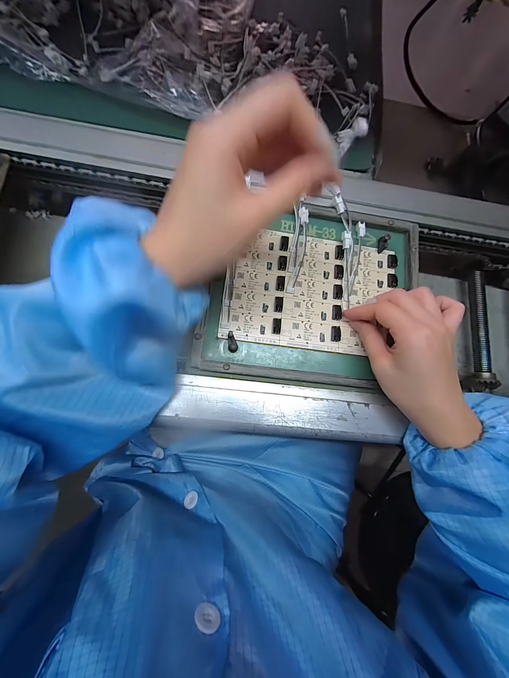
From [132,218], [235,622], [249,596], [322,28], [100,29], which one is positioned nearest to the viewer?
[132,218]

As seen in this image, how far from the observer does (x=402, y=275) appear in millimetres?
300

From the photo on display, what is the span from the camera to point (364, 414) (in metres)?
0.263

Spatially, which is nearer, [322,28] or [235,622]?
[235,622]

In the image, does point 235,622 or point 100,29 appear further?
point 100,29

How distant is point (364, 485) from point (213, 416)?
0.620 meters

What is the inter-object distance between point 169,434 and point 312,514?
264mm

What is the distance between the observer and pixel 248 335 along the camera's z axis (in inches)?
10.74

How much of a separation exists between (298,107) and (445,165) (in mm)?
479

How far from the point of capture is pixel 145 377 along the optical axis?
21.5cm

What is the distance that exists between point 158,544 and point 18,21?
21.82 inches

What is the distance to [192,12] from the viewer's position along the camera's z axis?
0.290 meters

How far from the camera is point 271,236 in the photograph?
0.293 metres

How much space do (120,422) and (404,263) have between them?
1.106 ft

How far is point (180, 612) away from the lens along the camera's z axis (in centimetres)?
19.0

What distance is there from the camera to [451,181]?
0.446 metres

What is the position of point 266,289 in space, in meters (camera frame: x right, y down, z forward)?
(0.013, -0.054, 0.283)

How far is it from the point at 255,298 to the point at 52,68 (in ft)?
1.085

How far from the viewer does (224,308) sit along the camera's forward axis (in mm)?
273

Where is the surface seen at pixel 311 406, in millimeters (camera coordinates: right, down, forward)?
(57, 68, 259)

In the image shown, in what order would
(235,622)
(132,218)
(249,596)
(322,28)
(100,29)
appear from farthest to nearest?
(322,28) > (100,29) > (249,596) > (235,622) > (132,218)

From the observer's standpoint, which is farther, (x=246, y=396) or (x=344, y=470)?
(x=344, y=470)

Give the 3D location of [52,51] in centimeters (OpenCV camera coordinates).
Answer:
(-21.6, -30.8, 27.7)
